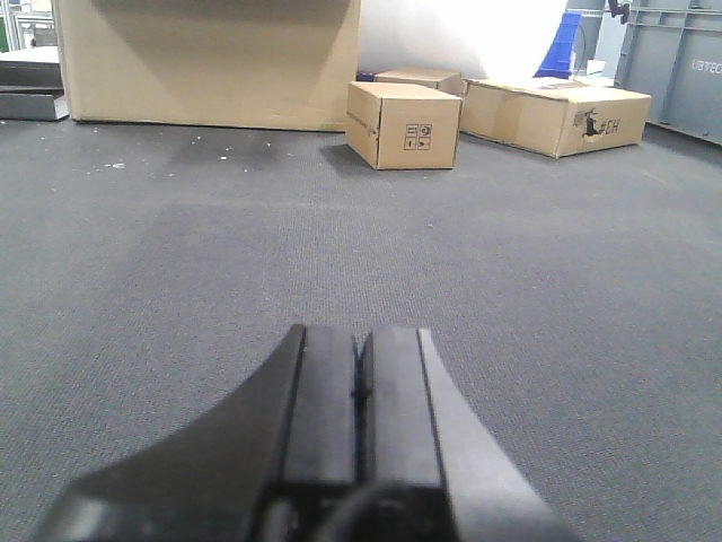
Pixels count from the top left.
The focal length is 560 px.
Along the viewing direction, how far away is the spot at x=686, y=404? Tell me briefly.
33 cm, roughly.
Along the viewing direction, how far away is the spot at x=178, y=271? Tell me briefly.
45 cm, roughly.
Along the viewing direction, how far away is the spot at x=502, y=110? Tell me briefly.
92 cm, roughly.
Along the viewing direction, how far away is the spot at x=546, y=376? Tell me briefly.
35 cm, roughly.
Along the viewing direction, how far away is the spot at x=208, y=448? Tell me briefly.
7 cm, roughly.
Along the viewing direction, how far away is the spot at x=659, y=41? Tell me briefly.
112 cm, roughly.
